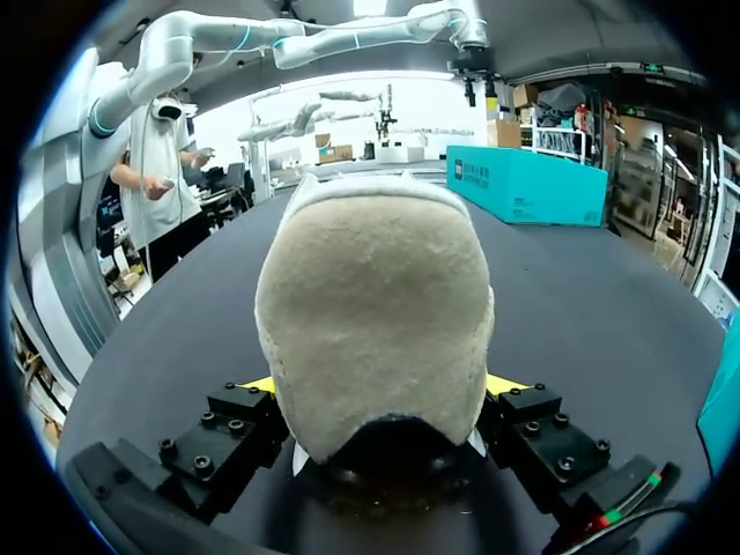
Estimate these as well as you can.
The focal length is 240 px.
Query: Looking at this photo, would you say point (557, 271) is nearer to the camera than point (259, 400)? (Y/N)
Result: N.
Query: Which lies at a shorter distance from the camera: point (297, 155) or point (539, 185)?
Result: Point (539, 185).
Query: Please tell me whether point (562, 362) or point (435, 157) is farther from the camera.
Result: Point (435, 157), I'd say.
